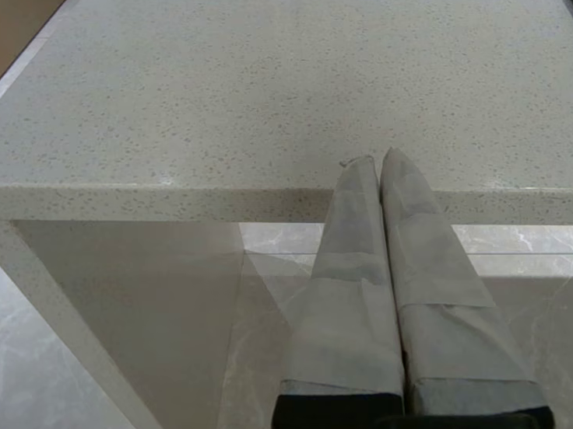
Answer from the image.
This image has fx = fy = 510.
Depth estimate for point 462,130, please. [cm] Round it. Answer in JSON.

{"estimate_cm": 41}

Which is further into the scene, point 526,59 or point 316,166? Answer in JSON.

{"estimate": "point 526,59"}

Tell me how far into the scene point 138,133 sits, measured from the camera. [cm] Round it. Answer in JSON.

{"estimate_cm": 43}

